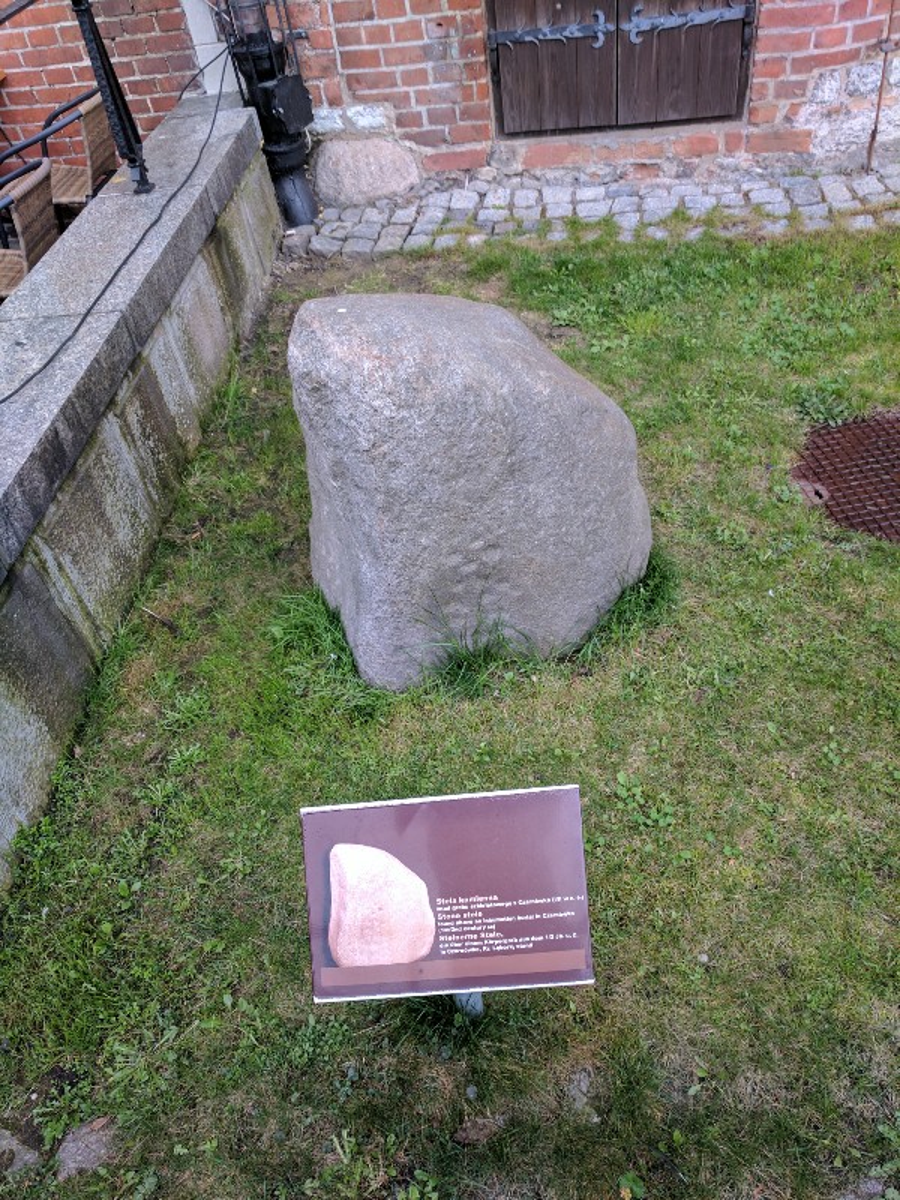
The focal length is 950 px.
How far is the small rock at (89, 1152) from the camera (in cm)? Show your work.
Edge pixels: (56, 1158), (115, 1138)
Real size ≈ 15.9 cm
Size in the image = sqrt((115 - 56)^2 + (1158 - 1138)^2) = 62 px
Distance from the camera = focal length * real size / size in the image = 950 * 15.9 / 62 = 243.6 cm
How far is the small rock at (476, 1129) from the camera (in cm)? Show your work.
Edge pixels: (457, 1129), (503, 1127)
Real size ≈ 11.4 cm
Size in the image = sqrt((503 - 457)^2 + (1129 - 1127)^2) = 46 px
Distance from the camera = focal length * real size / size in the image = 950 * 11.4 / 46 = 235.4 cm
